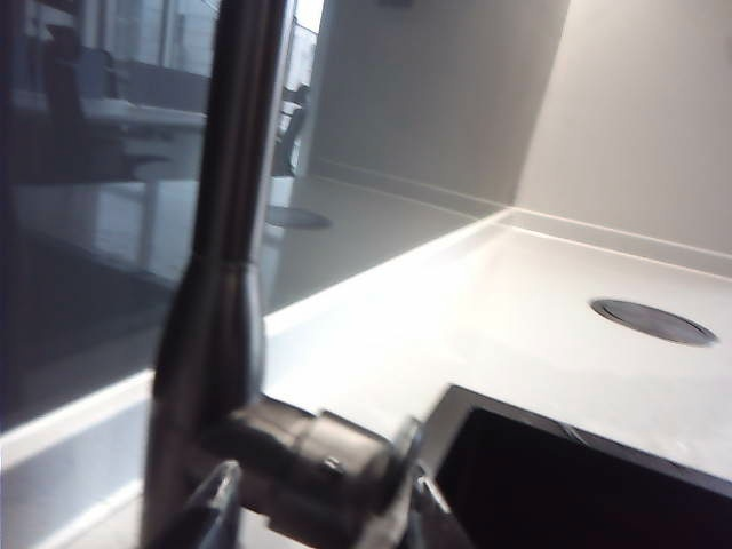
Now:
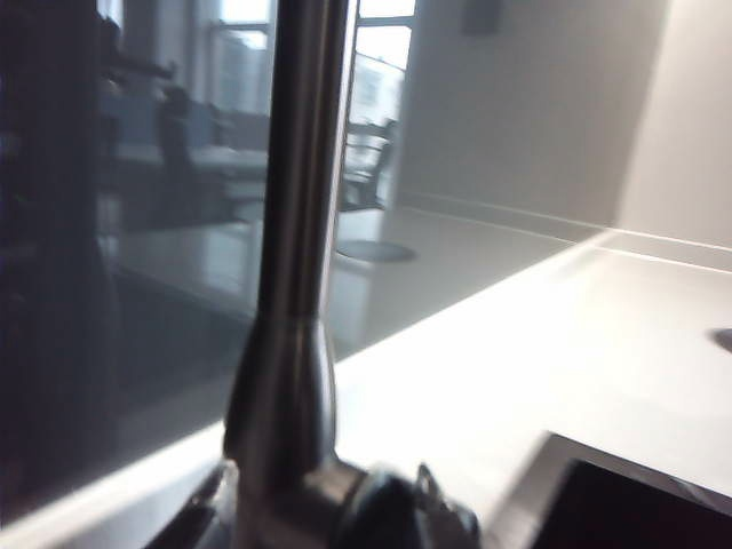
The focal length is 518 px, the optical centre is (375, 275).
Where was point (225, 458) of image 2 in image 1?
[154, 397]
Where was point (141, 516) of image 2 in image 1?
[60, 465]
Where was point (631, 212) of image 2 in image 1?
[529, 192]
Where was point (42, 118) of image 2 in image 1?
out of view
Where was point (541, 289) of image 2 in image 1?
[447, 261]
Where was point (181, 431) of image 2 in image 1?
[97, 387]
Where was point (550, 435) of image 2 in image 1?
[450, 386]
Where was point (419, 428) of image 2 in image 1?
[333, 385]
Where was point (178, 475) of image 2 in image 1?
[98, 426]
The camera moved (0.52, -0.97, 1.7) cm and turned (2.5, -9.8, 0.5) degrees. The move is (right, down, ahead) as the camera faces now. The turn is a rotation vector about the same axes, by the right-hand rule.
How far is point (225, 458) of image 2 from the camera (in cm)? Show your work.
Same point in image 1: (154, 397)
Lens distortion: small
With the camera's turn undone = (154, 397) rotated by (-2.5, 9.8, -0.5) degrees = (252, 415)
Disparity in y = 415 − 458 = -43 px
Pixels from centre = 415 − 275 = 140 px
Depth = (focal length × move down − pixels from centre × move ahead) / disparity = (518 × (-0.97) − 140 × 1.7) / (-43) = (-502.46 − 238) / (-43) = -740.46 / (-43) = 17.2 cm
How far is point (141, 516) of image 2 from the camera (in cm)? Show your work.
Same point in image 1: (60, 465)
Lens distortion: small
With the camera's turn undone = (60, 465) rotated by (-2.5, 9.8, -0.5) degrees = (169, 476)
Disparity in y = 476 − 516 = -40 px
Pixels from centre = 476 − 275 = 201 px
Depth = (focal length × move down − pixels from centre × move ahead) / disparity = (518 × (-0.97) − 201 × 1.7) / (-40) = (-502.46 − 341.7) / (-40) = -844.16 / (-40) = 21.1 cm
